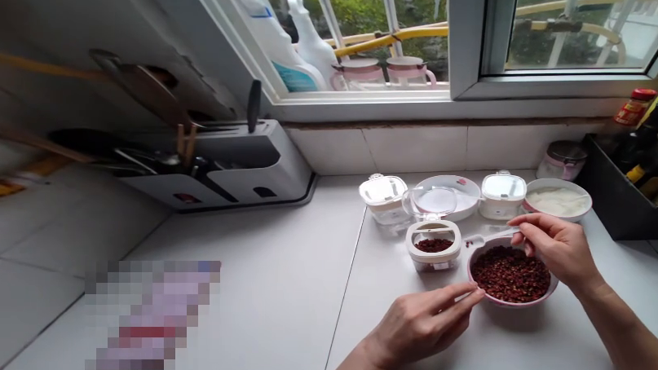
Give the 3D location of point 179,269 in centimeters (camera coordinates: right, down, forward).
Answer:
(-18.4, 15.6, 48.8)

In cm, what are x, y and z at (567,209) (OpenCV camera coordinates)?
(36.8, 5.4, 31.0)

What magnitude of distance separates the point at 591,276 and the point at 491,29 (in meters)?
0.483

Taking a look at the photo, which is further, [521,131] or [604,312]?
[521,131]

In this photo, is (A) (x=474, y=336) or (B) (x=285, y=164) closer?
(A) (x=474, y=336)

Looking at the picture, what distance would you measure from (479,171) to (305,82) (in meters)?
0.426

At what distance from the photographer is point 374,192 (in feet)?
1.455

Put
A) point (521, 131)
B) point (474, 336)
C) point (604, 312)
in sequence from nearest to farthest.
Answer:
point (604, 312), point (474, 336), point (521, 131)

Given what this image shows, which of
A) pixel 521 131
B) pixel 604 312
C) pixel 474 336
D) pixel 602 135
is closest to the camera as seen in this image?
pixel 604 312

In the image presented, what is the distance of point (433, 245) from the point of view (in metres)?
0.378

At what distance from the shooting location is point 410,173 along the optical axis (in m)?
0.582

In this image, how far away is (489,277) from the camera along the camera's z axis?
11.73 inches

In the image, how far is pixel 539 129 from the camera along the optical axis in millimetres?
423

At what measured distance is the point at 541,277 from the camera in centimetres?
25.9

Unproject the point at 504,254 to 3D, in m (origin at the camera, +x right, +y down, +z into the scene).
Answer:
(0.238, 0.140, 0.314)

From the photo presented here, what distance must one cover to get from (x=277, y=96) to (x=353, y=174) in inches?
9.19

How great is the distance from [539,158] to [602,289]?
0.411 metres

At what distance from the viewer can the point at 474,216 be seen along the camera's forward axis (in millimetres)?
418

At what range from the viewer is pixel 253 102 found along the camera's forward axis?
18.23 inches

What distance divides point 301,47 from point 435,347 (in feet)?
2.284

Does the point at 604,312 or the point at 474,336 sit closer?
the point at 604,312

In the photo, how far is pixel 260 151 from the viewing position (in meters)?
0.515

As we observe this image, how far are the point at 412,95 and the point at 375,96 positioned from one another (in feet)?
0.226
